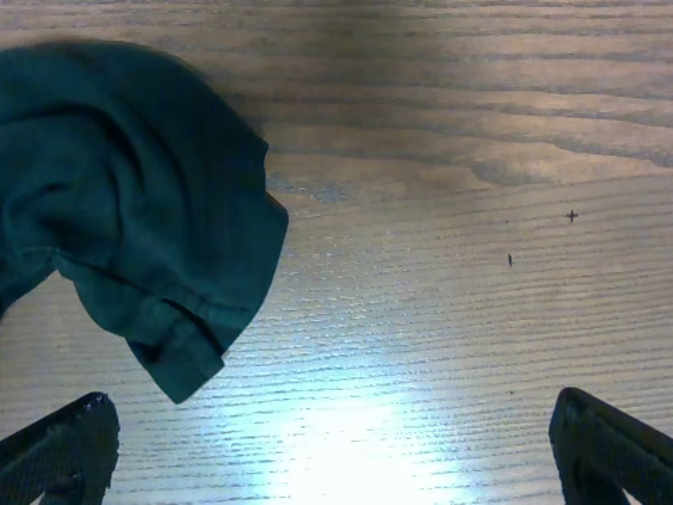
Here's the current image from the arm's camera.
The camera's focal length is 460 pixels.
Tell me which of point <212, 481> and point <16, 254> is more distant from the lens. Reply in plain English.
As for point <212, 481> and point <16, 254>, the farther away is point <212, 481>.
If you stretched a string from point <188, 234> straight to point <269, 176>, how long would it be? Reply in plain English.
The real-world distance between point <188, 234> and point <269, 176> is approximately 4.7 cm.
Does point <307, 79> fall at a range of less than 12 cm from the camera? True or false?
false
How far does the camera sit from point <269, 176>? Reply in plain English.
Along the camera's viewing axis, point <269, 176> is 21.6 cm out.
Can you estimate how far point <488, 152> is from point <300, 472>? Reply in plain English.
The distance of point <300, 472> from point <488, 152> is about 18.1 cm.
